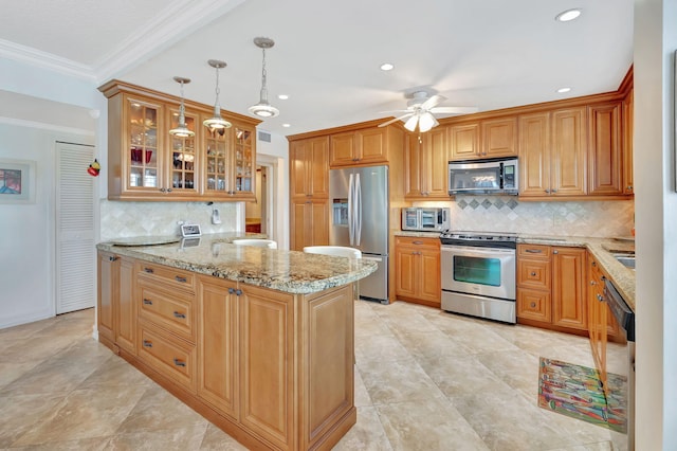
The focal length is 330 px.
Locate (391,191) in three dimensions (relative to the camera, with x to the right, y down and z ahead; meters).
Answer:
(0.70, -0.45, 4.28)

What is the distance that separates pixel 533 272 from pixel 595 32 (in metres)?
2.23

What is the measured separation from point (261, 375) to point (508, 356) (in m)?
2.23

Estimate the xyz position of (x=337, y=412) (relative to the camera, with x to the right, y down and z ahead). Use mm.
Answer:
(-3, 1001, 1753)

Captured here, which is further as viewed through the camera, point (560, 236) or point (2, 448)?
point (560, 236)

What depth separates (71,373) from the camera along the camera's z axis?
2504 millimetres

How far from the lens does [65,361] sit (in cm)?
270

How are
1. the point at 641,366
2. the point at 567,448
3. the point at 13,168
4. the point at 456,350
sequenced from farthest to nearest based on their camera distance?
the point at 13,168, the point at 456,350, the point at 567,448, the point at 641,366

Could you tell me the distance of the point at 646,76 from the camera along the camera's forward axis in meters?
0.93

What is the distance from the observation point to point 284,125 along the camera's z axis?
4.54 meters

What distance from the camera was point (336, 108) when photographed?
3.78m

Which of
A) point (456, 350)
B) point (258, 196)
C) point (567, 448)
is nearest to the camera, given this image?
point (567, 448)

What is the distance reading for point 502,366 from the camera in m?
2.62

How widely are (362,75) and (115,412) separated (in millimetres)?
3047

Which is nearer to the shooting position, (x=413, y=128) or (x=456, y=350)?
(x=456, y=350)

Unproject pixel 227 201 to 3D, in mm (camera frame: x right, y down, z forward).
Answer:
(-1339, -288, 3961)

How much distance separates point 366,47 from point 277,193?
10.4 feet

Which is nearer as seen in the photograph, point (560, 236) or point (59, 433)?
point (59, 433)

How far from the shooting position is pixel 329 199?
473 cm

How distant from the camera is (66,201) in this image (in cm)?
385

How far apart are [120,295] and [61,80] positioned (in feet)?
6.36

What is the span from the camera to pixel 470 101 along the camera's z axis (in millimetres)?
3502

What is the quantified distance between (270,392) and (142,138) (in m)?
2.73
